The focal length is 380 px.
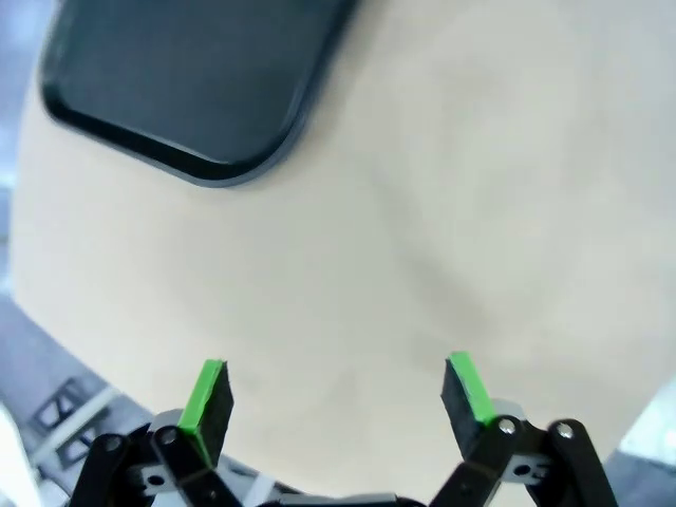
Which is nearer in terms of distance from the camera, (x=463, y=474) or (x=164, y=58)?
(x=463, y=474)

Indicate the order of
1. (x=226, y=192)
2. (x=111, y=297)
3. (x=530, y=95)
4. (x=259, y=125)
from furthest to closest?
(x=111, y=297), (x=226, y=192), (x=259, y=125), (x=530, y=95)

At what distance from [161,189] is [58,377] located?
7.512 feet

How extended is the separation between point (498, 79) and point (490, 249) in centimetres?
9.8

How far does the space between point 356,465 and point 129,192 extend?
272 mm

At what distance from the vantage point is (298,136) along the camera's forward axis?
0.210 m

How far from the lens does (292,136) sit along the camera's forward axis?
0.205 meters

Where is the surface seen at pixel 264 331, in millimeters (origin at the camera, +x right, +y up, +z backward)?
(-49, -48, -255)

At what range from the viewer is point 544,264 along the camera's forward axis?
0.665 feet

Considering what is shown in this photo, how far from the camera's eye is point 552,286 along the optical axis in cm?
20.4

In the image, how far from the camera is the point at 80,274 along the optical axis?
288 millimetres

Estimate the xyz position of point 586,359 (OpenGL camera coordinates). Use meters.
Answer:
(0.165, -0.065, -0.209)

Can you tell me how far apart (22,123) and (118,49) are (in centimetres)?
16.0

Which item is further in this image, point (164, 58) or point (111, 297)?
point (111, 297)

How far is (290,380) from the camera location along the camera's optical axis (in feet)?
0.857

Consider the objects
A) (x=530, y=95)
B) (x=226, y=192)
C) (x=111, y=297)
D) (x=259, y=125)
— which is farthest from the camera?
(x=111, y=297)

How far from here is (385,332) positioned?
235 millimetres

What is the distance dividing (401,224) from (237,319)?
0.426 feet

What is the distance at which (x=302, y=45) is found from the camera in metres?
0.200

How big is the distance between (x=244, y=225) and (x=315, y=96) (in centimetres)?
9.2

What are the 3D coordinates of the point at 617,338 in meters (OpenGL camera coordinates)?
(0.185, -0.051, -0.200)

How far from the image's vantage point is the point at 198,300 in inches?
10.32

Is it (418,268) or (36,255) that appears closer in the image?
(418,268)
